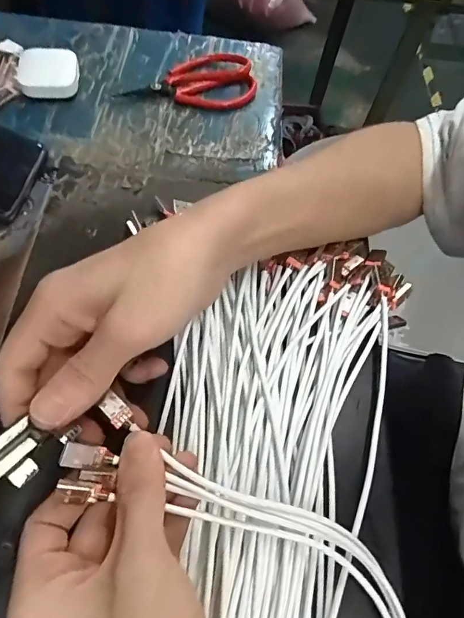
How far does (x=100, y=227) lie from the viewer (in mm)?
337

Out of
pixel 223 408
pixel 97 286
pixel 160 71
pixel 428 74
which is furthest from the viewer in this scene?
pixel 428 74

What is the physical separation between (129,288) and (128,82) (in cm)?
28.2

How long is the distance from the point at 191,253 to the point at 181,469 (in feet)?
0.36

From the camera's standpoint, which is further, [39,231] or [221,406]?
[39,231]

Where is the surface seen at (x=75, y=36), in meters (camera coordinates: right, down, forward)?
(-0.152, -0.265, 0.412)

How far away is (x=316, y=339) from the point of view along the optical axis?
0.29 metres

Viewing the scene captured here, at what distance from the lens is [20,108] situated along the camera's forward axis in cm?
37.8

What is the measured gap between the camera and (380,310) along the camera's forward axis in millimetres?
308

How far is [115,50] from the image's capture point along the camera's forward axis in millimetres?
416

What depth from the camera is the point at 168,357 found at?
266 mm

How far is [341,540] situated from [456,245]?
248 millimetres

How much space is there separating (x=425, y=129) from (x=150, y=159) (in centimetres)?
22.1

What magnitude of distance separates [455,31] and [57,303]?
1.99 m

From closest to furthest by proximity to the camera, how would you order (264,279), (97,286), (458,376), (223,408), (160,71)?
(97,286)
(223,408)
(264,279)
(160,71)
(458,376)

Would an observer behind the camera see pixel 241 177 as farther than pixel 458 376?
No

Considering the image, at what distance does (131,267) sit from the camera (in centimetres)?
20.8

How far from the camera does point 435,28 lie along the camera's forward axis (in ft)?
5.10

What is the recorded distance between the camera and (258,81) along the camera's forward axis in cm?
40.8

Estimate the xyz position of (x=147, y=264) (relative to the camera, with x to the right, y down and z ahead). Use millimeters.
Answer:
(-41, -22, 210)

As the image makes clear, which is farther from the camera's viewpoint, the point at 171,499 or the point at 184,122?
the point at 184,122

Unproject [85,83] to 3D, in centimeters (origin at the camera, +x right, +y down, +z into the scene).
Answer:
(-13.5, -20.8, 39.4)

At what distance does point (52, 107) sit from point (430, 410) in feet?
1.62
